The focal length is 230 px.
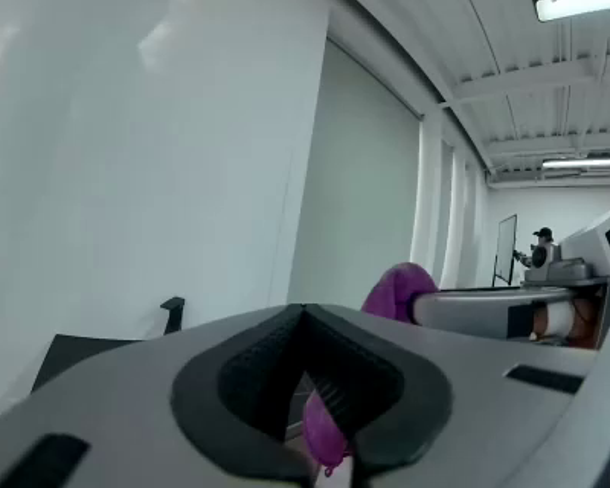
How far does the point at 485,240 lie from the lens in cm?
368.9

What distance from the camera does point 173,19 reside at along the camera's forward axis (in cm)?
53.3

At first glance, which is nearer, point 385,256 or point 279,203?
point 279,203

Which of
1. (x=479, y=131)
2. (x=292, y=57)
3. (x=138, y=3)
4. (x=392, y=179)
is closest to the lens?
(x=138, y=3)

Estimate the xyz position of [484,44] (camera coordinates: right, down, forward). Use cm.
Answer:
(154.3, -156.6, 117.0)

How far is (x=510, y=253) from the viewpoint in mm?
2445

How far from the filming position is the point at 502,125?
222.0 centimetres

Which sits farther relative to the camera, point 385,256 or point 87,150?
point 385,256

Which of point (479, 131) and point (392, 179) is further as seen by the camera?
point (479, 131)

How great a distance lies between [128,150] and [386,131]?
177.3 centimetres

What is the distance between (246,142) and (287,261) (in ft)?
1.806

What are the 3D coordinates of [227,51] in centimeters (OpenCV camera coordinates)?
(-31.9, -76.9, 69.7)

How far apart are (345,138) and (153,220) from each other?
1221 mm

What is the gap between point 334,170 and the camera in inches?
53.63

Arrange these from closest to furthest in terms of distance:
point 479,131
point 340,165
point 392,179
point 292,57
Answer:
point 292,57 < point 340,165 < point 392,179 < point 479,131

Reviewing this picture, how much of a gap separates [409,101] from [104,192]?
7.963ft

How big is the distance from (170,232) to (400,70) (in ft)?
6.577

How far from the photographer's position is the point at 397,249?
1955 millimetres

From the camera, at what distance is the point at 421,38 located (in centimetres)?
131.2

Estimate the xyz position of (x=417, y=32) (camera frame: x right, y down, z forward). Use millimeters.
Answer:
(942, -1656, 1259)

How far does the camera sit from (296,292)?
1.313m

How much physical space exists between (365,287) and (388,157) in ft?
3.414

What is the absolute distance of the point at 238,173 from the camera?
2.761ft
